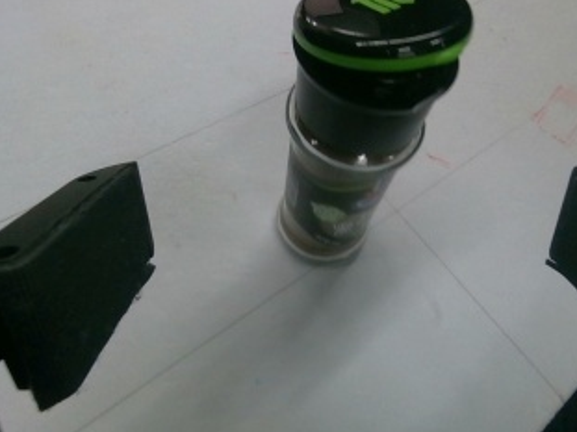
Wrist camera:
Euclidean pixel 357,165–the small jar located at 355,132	1.3 cm
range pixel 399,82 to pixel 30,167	17.8 cm
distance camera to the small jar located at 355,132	10.0 cm
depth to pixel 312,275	17.7 cm
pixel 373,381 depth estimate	15.8 cm
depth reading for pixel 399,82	8.6 cm
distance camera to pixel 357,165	11.2 cm
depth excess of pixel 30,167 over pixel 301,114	8.5 cm
